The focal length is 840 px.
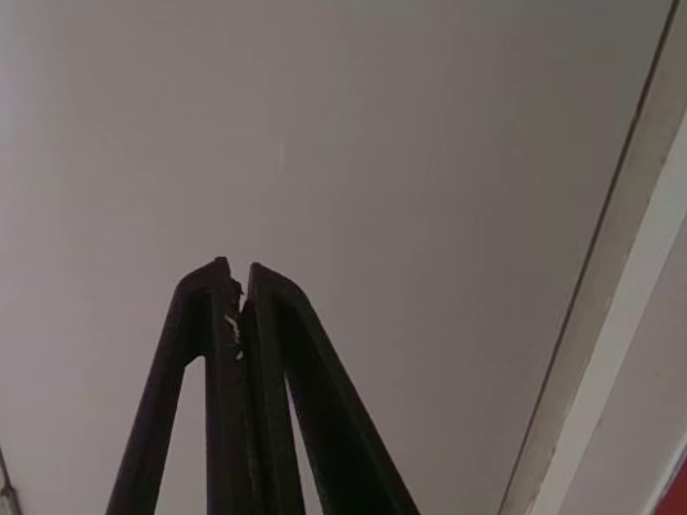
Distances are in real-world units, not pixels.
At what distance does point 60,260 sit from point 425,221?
27.7cm

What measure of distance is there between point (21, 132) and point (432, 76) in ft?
0.910

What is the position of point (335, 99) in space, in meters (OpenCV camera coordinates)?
(-0.008, -0.105, 0.579)

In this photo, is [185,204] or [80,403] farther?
[80,403]

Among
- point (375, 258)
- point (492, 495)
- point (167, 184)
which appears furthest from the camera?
point (492, 495)

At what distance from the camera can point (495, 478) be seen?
0.864m

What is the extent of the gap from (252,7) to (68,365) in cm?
33.9

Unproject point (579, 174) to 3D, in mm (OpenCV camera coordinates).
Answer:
(163, -58, 652)

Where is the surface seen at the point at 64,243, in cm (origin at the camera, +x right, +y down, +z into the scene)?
(-21.0, -1.3, 60.9)

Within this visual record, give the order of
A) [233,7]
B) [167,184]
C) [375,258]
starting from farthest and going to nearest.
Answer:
1. [375,258]
2. [167,184]
3. [233,7]

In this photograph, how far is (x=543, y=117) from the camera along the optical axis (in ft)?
2.027

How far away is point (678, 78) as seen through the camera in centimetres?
61.9

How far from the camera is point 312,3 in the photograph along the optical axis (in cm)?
53.8

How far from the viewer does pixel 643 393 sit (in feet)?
2.486

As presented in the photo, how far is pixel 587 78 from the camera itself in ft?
1.990

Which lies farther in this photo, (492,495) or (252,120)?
(492,495)

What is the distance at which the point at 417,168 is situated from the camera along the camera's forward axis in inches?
24.63

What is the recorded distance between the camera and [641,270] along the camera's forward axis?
0.695 metres

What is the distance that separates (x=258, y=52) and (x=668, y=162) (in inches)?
11.97

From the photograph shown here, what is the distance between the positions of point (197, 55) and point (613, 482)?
1.839 feet

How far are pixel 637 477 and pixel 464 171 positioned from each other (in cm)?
37.4

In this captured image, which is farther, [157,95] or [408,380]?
[408,380]

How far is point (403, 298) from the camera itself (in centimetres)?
69.7
